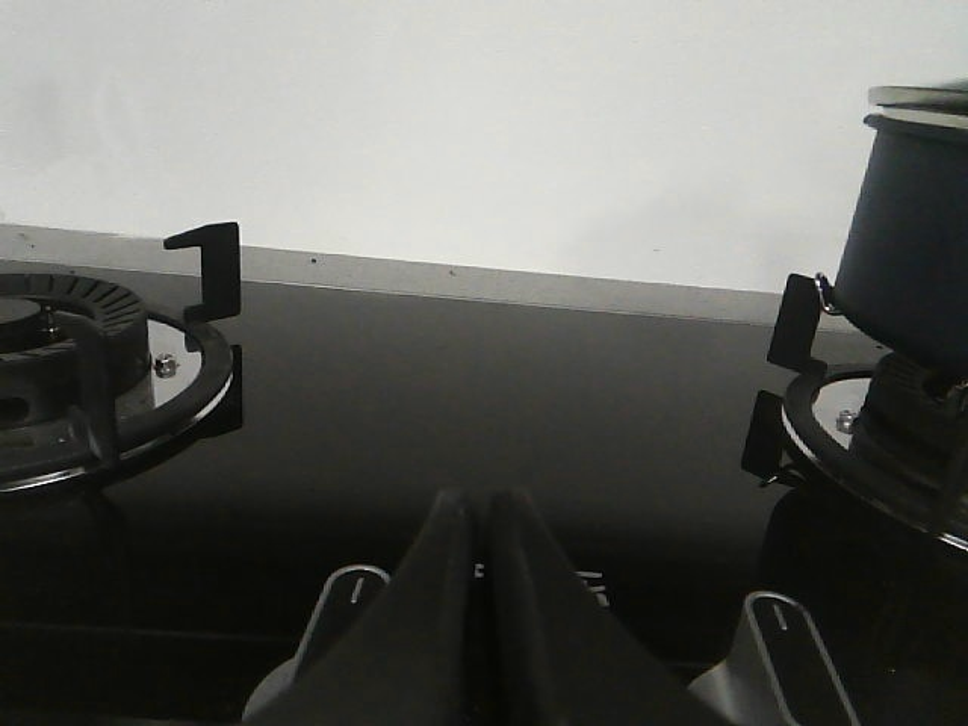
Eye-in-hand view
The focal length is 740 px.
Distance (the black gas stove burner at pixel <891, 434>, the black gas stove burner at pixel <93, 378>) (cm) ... 31.0
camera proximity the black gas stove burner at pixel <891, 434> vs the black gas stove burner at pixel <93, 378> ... black gas stove burner at pixel <93, 378>
